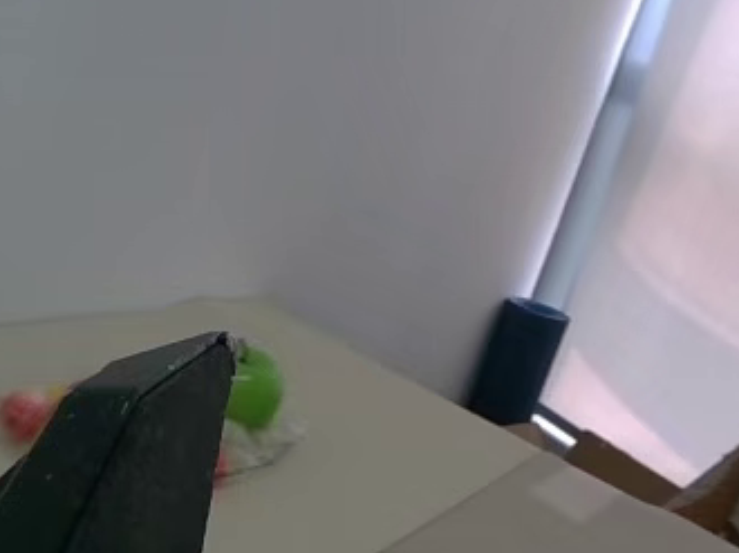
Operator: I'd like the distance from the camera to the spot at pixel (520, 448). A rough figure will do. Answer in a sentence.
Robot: The depth of the spot at pixel (520, 448) is 88 centimeters.
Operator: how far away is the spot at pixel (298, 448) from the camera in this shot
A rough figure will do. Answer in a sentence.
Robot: From the viewpoint of this photo, the spot at pixel (298, 448) is 72 centimeters away.
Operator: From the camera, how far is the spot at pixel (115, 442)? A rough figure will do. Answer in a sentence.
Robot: In camera coordinates, the spot at pixel (115, 442) has a depth of 7 centimeters.
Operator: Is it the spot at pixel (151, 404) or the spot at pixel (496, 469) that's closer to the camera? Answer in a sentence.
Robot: Between the spot at pixel (151, 404) and the spot at pixel (496, 469), the one more in the foreground is the spot at pixel (151, 404).
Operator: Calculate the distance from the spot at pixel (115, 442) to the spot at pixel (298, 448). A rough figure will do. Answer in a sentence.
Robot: The real-world distance between the spot at pixel (115, 442) and the spot at pixel (298, 448) is approximately 66 centimeters.
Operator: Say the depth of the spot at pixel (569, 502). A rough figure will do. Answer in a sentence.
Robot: Looking through the camera, the spot at pixel (569, 502) is about 79 centimeters away.
